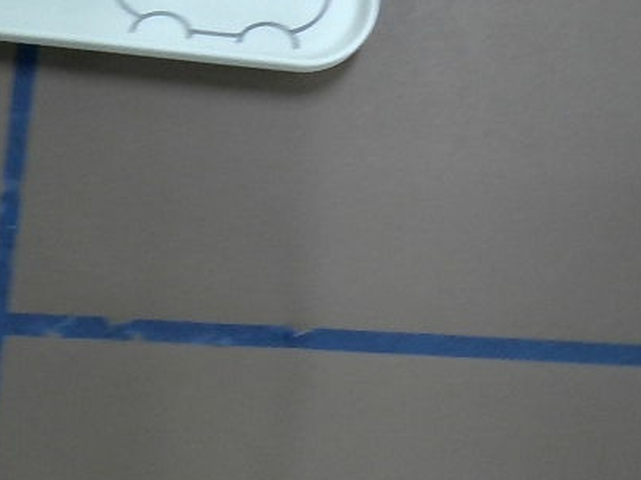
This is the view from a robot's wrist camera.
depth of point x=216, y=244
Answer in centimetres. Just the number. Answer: 32.5
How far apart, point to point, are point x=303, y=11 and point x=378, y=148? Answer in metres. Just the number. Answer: 0.076
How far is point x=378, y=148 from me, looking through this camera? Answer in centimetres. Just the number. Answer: 34.1
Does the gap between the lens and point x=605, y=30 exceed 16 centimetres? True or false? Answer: True.
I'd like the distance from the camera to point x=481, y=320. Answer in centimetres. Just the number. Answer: 32.9
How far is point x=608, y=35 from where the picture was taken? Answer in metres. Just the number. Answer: 0.362
